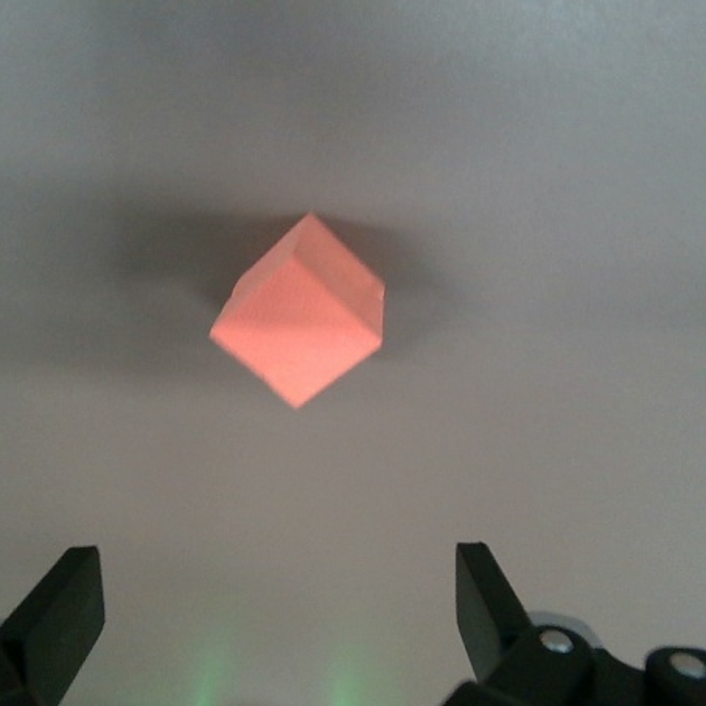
### Do you have the orange block in sight?
yes

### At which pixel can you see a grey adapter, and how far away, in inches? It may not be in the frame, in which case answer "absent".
absent

